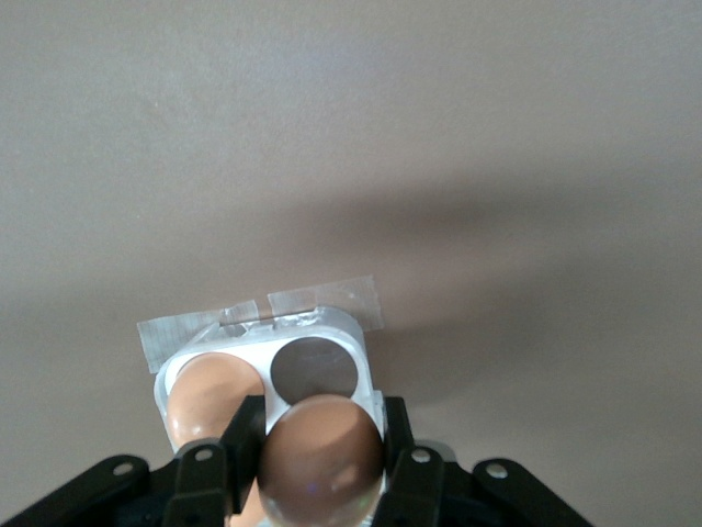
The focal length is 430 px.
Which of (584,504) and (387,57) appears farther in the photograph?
(584,504)

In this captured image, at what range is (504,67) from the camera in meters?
0.197

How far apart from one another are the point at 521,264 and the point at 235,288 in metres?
0.150

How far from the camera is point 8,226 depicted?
8.56 inches

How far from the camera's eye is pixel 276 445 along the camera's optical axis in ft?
0.466

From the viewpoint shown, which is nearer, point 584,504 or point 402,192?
point 402,192

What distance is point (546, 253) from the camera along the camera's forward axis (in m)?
0.218

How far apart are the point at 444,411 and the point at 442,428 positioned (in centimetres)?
1.2

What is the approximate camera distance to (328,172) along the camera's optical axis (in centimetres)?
21.0

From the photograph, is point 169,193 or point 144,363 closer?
point 169,193

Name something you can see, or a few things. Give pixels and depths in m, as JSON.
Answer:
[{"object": "egg", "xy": [320, 456], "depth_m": 0.135}]

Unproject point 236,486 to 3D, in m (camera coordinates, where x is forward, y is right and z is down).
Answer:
(0.122, -0.034, 0.064)

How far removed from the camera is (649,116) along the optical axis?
201 mm

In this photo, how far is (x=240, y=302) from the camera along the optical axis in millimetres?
227

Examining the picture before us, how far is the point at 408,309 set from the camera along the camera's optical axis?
22.6 centimetres

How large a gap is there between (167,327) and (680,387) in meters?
0.287

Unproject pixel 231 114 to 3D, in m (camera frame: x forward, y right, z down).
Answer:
(0.203, -0.059, -0.072)

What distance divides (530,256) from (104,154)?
221 mm
